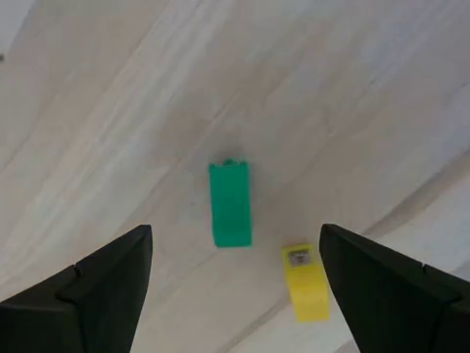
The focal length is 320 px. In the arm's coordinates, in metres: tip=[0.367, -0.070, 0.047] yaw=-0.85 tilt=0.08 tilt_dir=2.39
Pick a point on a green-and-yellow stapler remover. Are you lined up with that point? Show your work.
Green-and-yellow stapler remover: pixel (230, 204)
Spot straight below the gripper: (235, 198)
Error right in the picture ≈ -0.002 m
Error up in the picture ≈ -0.004 m
Picture right, in the arm's axes = (cos(yaw), sin(yaw)) = (cos(-0.85), sin(-0.85)) = (0.660, -0.751)
Picture up, in the arm's axes = (-sin(yaw), cos(yaw)) = (0.751, 0.660)
Move = error right × picture right + error up × picture up = -0.002 × (0.660, -0.751) + (-0.004) × (0.751, 0.660) = (-0.004, -0.001) m
New position = tip + move = (0.367, -0.070) + (-0.004, -0.001) = (0.363, -0.071) m
Length of the move = √((-0.004)² + (-0.001)²) = 0.004 m
Lined up (within 0.02 m)? 0.004 < 0.02, so yes
